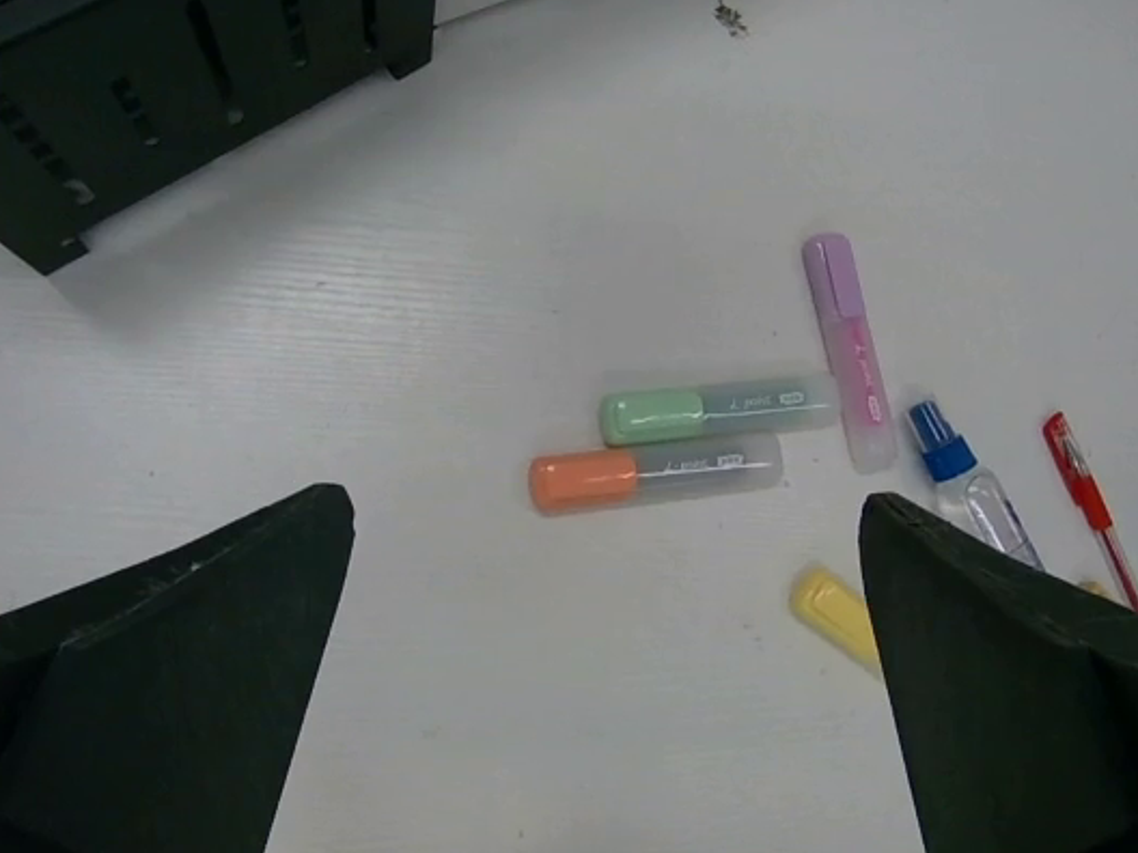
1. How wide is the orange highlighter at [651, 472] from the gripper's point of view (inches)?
~1.0 in
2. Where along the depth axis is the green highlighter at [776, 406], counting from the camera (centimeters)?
~40.1 cm
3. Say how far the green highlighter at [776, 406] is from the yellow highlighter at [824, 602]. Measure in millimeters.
~93 mm
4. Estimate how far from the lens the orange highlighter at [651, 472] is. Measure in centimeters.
~37.8 cm
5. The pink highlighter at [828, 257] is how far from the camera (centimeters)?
~41.4 cm
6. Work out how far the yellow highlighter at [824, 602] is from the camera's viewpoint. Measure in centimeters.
~38.2 cm
